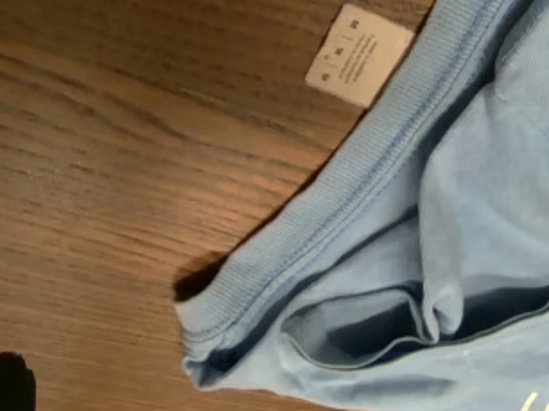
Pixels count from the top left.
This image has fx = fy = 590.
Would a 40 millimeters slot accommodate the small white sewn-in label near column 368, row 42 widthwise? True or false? True
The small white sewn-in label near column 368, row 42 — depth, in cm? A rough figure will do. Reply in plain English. The depth of the small white sewn-in label near column 368, row 42 is 17 centimeters.
